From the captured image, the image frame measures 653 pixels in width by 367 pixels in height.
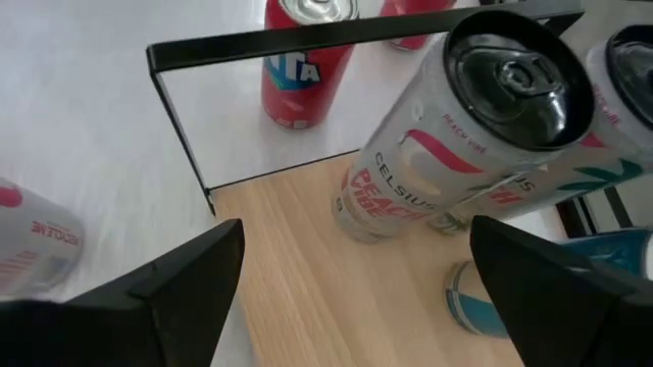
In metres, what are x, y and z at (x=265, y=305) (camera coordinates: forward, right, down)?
(0.220, -0.038, 0.081)

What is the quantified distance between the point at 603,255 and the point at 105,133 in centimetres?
34.2

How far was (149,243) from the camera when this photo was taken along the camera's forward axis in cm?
25.8

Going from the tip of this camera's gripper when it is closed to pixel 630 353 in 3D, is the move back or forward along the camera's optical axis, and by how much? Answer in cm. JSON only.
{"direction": "back", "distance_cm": 5.0}

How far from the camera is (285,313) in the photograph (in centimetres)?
22.1

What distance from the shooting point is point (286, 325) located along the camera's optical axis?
0.218 metres

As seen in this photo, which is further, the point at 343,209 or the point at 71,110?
the point at 71,110

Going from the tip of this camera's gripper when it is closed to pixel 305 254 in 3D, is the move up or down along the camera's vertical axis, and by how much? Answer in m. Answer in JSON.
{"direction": "down", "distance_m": 0.032}

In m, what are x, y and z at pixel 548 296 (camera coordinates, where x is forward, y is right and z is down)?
(0.076, 0.052, 0.026)

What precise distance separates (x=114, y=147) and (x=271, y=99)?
0.138 metres

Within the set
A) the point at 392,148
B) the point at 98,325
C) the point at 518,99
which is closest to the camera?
the point at 98,325

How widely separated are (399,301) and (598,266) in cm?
17.5

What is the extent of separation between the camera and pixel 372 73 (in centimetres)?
36.0

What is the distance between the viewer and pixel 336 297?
0.756ft

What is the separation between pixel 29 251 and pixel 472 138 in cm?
23.4

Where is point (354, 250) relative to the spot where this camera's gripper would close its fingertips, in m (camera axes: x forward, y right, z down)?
(0.134, 0.012, 0.031)

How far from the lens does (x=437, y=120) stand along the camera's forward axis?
0.364ft

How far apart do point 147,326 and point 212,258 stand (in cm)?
2.6

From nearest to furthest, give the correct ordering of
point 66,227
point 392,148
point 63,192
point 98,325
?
1. point 98,325
2. point 392,148
3. point 66,227
4. point 63,192

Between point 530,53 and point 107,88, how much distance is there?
0.321m

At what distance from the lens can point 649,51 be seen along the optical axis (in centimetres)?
13.9

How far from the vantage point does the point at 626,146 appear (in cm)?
12.7

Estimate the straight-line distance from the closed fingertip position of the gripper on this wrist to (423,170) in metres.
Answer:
0.042

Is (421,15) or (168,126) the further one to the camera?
(168,126)

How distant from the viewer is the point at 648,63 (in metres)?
0.135

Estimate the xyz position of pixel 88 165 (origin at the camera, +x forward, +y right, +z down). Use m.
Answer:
(0.268, -0.192, -0.014)
